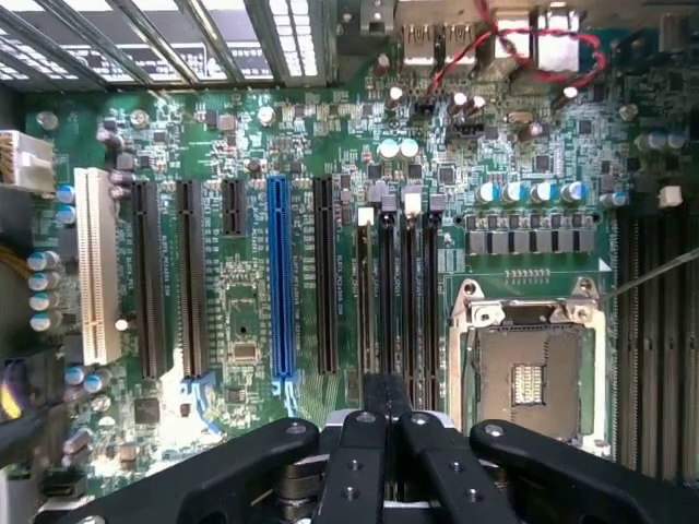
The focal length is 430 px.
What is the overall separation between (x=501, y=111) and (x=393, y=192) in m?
0.06

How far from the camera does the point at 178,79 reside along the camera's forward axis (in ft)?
0.63

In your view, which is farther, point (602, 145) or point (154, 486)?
point (602, 145)

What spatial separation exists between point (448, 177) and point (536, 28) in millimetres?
69

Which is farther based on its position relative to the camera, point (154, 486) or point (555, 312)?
point (555, 312)

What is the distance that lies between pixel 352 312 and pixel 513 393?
0.287ft

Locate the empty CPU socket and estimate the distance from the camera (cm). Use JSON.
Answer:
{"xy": [530, 377], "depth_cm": 20.6}

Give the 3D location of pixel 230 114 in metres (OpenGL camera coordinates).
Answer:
(-0.055, 0.071, -0.200)

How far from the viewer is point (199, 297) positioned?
0.20 meters

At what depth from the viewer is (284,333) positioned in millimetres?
197

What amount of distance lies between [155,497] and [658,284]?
0.23 metres

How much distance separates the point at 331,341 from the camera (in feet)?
0.66

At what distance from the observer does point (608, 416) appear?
210 mm

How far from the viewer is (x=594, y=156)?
0.20m

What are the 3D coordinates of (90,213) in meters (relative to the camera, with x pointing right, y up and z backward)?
(-0.113, 0.024, -0.187)

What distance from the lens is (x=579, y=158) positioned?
20.4 centimetres

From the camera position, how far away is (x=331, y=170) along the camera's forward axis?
20.2 cm

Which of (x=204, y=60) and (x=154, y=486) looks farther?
(x=204, y=60)
